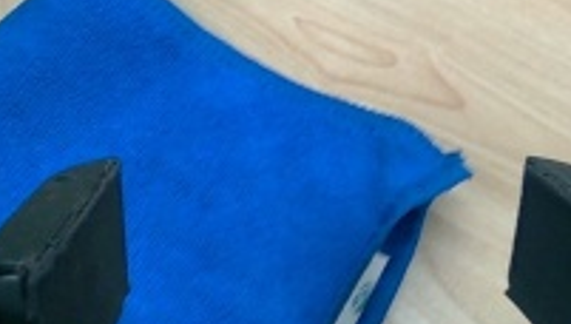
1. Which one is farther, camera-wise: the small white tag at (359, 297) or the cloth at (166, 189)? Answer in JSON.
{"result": "cloth"}
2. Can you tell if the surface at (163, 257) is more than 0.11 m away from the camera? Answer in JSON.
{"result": true}
